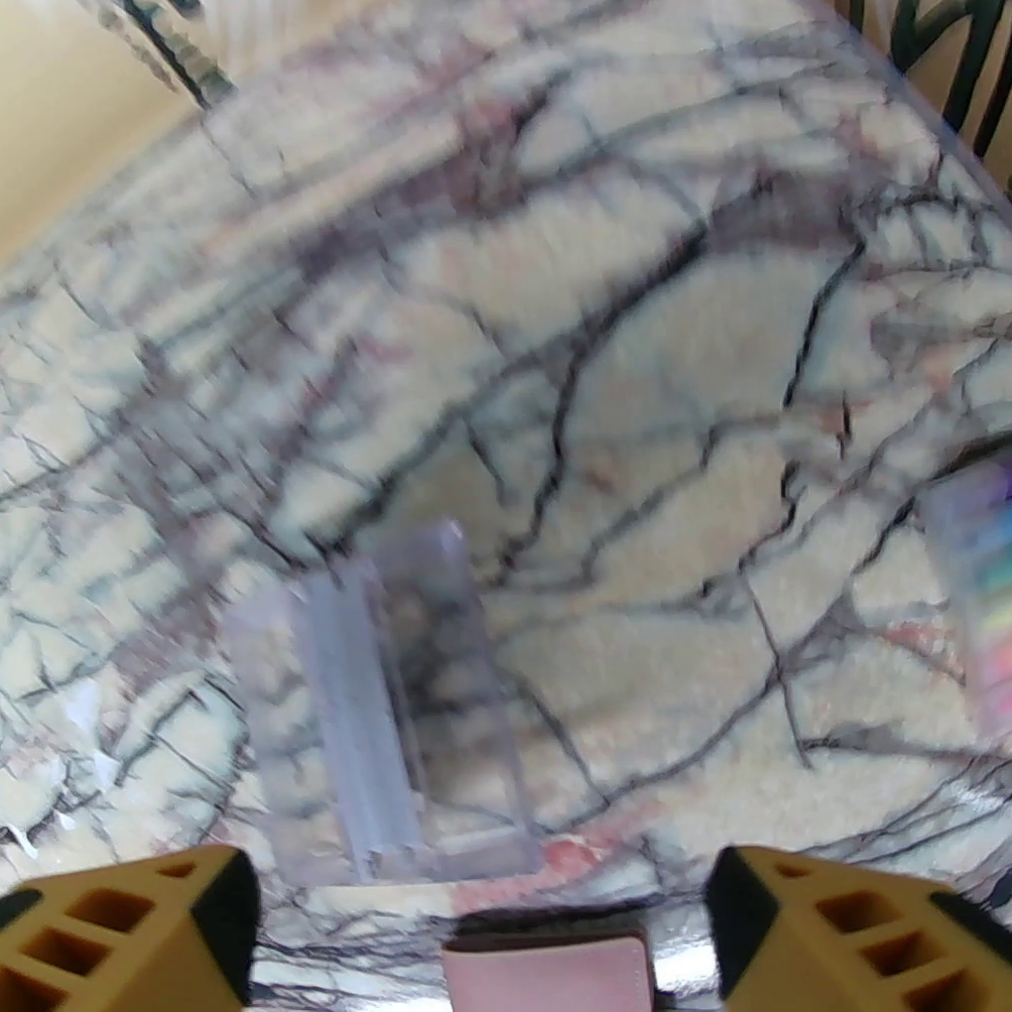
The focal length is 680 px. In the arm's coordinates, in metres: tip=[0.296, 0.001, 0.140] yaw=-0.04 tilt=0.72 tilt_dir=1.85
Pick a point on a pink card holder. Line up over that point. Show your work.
Pink card holder: at (591, 974)
Going straight down, the gripper lands at: (610, 721)
Offset right in the image ≈ -0.002 m
Offset up in the image ≈ -0.093 m
Image right, in the arm's axes = (cos(yaw), sin(yaw)) = (cos(-0.04), sin(-0.04)) = (0.999, -0.040)
Image up, in the arm's axes = (-sin(yaw), cos(yaw)) = (0.040, 0.999)
Move = offset right · image right + offset up · image up = -0.002 · (0.999, -0.040) + (-0.093) · (0.040, 0.999) = (-0.006, -0.093) m
Goal = tip + move = (0.296, 0.001) + (-0.006, -0.093) = (0.290, -0.092) m
Distance to move = √((-0.006)² + (-0.093)²) = 0.093 m
Lined up already (within 0.02 m)? 0.093 ≥ 0.02, so no
